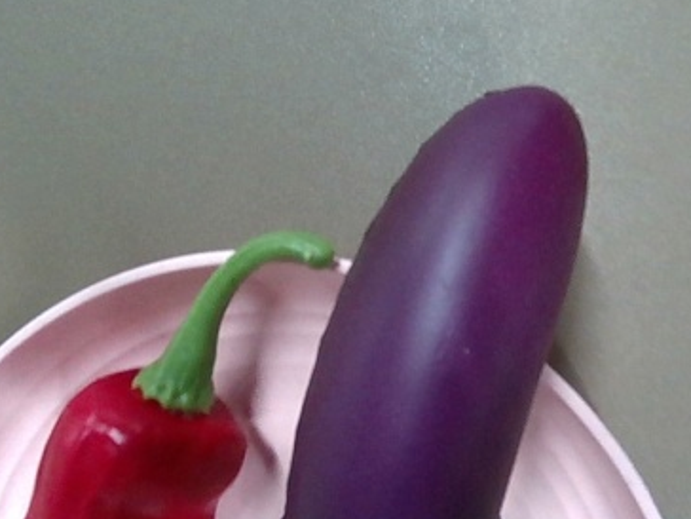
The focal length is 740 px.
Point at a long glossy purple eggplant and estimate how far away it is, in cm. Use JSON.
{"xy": [431, 409], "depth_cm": 10.7}
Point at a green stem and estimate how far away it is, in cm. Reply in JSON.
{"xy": [198, 346], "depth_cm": 16.2}
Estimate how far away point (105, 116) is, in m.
0.20
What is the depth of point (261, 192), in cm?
19.6
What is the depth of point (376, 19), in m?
0.19
